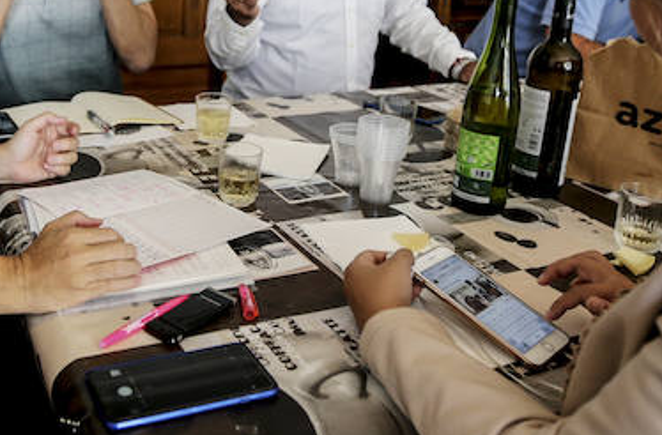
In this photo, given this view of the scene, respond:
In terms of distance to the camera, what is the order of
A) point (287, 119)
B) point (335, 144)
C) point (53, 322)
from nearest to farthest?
point (53, 322), point (335, 144), point (287, 119)

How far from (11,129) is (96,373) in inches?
33.0

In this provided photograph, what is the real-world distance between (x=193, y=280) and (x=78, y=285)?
14cm

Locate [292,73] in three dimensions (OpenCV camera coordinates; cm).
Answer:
(-12, -45, 253)

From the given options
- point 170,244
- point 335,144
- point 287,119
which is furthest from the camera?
point 287,119

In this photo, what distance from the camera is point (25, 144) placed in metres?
1.29

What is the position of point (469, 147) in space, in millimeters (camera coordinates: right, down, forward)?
(209, -112, 1321)

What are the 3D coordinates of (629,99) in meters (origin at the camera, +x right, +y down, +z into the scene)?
(0.48, -0.20, 1.45)

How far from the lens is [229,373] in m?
0.82

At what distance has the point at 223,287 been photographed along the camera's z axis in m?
1.01

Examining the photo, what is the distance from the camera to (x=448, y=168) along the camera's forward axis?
152 cm

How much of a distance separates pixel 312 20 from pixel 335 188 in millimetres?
1278

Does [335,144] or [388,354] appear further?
[335,144]

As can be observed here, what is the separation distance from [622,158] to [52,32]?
1471 mm

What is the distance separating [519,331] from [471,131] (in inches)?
17.1

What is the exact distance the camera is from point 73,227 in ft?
3.25

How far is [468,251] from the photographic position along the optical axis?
119 cm

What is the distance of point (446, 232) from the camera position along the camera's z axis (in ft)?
4.07

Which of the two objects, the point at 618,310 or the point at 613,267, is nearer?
the point at 618,310

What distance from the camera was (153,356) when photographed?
2.76 ft

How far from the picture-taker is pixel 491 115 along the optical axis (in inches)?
57.5

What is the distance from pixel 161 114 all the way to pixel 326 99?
1.39ft

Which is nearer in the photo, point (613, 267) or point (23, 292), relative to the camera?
point (23, 292)
